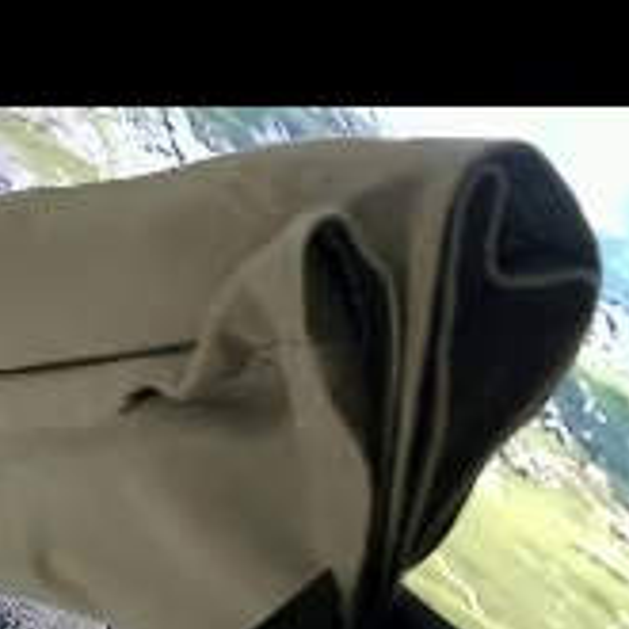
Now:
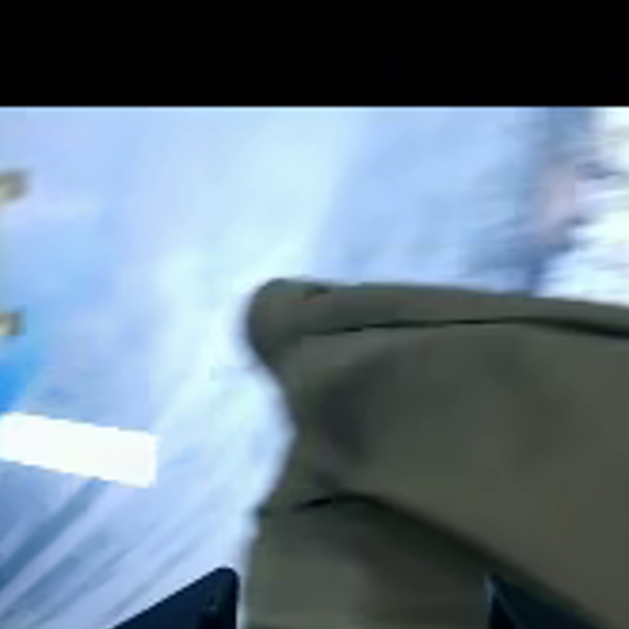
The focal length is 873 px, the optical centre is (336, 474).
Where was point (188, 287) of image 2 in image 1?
out of view
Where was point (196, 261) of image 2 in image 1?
out of view
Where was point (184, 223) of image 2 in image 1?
out of view
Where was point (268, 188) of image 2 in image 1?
out of view
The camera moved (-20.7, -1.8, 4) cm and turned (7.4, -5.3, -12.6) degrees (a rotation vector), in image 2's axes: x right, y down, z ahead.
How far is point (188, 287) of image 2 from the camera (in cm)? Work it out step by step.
Same point in image 1: out of view, so can't triangulate
Depth by eye ≈ 54.4 cm
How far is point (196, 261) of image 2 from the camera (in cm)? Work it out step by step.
Same point in image 1: out of view, so can't triangulate
Depth by eye ≈ 53.6 cm
